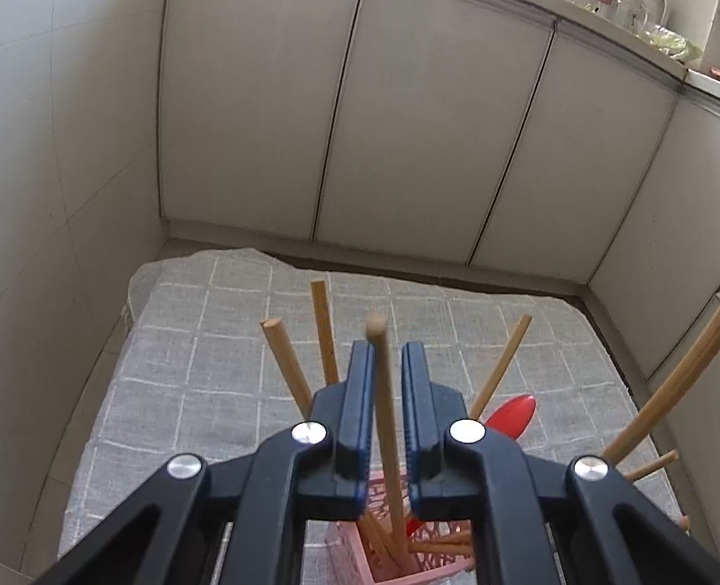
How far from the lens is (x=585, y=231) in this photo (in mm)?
944

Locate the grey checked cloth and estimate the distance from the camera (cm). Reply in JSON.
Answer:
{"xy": [197, 365], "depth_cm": 36.7}

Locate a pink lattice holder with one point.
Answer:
[380,582]

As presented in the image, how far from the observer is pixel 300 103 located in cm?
73.8

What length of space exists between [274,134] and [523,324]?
27.52 inches

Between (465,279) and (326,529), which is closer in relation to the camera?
(326,529)

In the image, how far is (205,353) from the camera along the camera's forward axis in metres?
0.381

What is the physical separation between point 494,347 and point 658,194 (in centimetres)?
72.7

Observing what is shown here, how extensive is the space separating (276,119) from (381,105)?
0.702 feet

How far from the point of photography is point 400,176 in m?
0.845

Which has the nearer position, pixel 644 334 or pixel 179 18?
pixel 179 18

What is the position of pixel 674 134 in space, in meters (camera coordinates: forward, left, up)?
(0.712, -0.765, 0.368)

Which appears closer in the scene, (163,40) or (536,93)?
(163,40)

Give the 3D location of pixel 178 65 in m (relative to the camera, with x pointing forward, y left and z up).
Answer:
(0.668, 0.377, 0.446)

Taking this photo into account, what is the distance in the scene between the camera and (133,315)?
18.02 inches

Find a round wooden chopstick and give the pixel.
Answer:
(388,431)

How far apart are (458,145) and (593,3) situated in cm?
89.3

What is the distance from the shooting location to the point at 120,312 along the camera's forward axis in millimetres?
751

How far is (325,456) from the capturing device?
0.230 ft

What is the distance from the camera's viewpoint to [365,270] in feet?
3.299

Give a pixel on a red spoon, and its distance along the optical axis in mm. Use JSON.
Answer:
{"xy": [508, 409], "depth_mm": 211}
